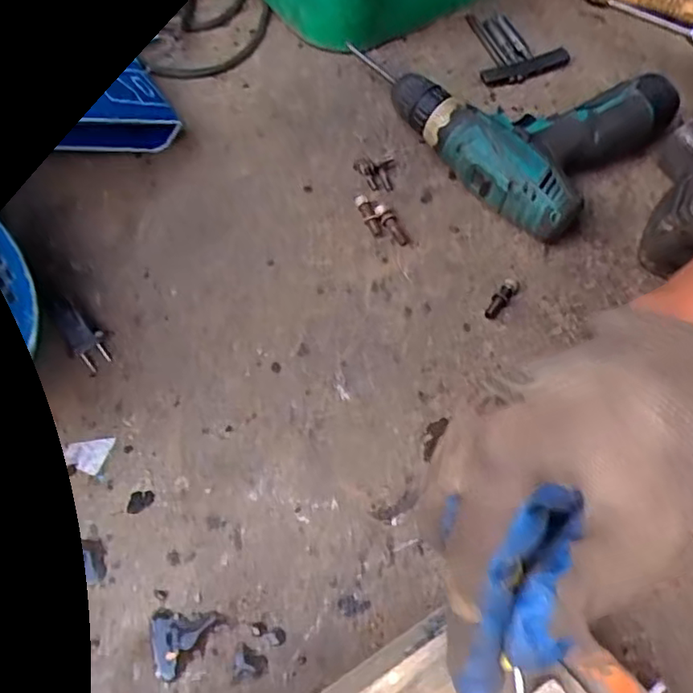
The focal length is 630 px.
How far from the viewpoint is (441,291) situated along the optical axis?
0.496 meters

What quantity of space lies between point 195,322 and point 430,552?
234mm

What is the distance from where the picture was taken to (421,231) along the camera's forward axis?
1.680ft

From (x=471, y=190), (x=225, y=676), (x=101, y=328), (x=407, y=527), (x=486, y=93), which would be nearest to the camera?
(x=225, y=676)

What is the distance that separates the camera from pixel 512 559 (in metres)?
0.203

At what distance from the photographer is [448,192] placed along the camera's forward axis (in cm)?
53.9

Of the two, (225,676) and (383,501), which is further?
(383,501)

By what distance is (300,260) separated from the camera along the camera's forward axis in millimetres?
498

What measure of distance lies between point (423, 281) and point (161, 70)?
1.056ft

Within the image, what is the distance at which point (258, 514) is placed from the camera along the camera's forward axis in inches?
16.04

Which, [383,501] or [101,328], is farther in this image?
[101,328]

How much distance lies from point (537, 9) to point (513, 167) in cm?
27.0

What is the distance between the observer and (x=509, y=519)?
19.8 cm

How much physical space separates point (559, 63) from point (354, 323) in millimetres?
356

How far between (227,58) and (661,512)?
0.589m

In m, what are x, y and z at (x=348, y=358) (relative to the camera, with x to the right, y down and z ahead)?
(0.001, 0.009, 0.460)

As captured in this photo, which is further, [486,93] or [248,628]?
[486,93]

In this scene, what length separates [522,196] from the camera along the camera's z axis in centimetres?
48.5

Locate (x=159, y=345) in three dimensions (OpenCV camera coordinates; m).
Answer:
(-0.137, -0.001, 0.459)

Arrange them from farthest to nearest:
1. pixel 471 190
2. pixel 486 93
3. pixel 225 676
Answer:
pixel 486 93
pixel 471 190
pixel 225 676

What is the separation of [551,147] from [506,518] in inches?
15.64

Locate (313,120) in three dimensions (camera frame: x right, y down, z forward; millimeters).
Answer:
(-29, -200, 554)

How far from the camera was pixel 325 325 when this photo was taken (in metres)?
0.475
